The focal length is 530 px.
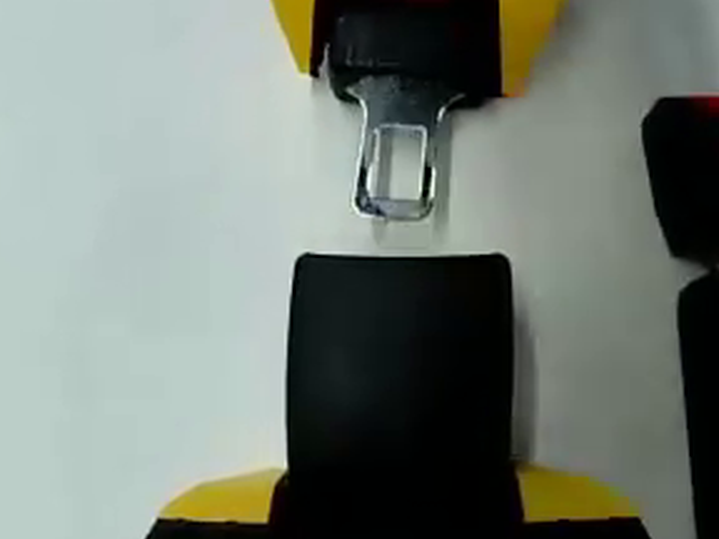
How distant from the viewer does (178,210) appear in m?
0.16

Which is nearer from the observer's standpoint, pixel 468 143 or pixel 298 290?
pixel 298 290

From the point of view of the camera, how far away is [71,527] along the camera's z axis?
0.14 meters

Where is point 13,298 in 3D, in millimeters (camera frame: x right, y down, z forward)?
(-126, 14, 163)

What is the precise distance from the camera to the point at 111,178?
0.17 m

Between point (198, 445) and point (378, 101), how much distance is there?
0.11 m

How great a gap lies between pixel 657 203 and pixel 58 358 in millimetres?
192

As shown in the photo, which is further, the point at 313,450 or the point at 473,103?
the point at 473,103

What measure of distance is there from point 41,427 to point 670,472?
0.627 feet

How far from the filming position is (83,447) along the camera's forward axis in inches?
5.69

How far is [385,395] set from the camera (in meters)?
0.11

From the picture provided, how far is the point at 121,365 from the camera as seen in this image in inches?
5.93

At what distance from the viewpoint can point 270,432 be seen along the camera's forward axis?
0.14 m

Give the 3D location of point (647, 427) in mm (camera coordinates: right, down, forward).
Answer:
(77, 45, 124)

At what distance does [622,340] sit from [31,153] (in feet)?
0.72

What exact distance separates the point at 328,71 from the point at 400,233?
56 millimetres

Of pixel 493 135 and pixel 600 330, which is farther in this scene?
pixel 493 135

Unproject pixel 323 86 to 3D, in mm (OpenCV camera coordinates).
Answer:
(-13, -61, 168)

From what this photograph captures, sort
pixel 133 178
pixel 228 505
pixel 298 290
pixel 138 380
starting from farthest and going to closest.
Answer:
1. pixel 133 178
2. pixel 138 380
3. pixel 298 290
4. pixel 228 505

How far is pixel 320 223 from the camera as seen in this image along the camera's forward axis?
0.505 ft

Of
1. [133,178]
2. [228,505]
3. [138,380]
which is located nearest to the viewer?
[228,505]

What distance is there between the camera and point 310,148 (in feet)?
0.53
